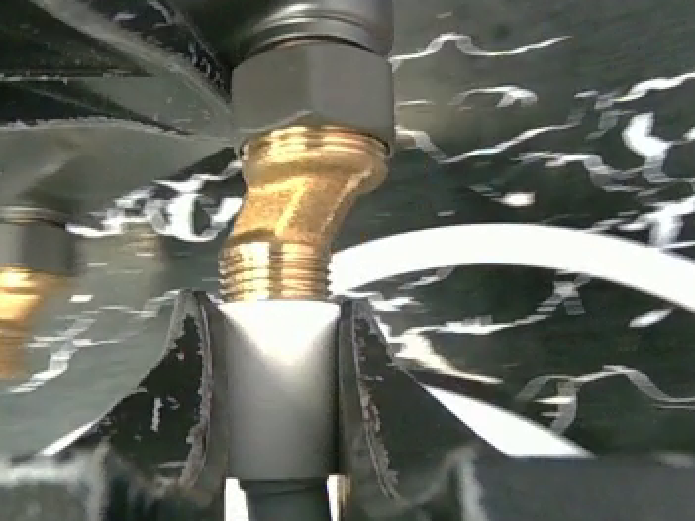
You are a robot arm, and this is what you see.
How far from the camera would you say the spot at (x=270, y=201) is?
The camera is 12.9cm from the spot at (x=270, y=201).

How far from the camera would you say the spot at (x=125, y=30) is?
The camera is 10.6cm from the spot at (x=125, y=30).

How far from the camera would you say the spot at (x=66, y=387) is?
The camera is 30.9cm from the spot at (x=66, y=387).

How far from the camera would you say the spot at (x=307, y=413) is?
The camera is 12.2cm from the spot at (x=307, y=413).

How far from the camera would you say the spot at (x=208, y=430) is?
The camera is 9.4cm from the spot at (x=208, y=430).

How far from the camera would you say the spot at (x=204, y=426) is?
The camera is 9.3cm from the spot at (x=204, y=426).

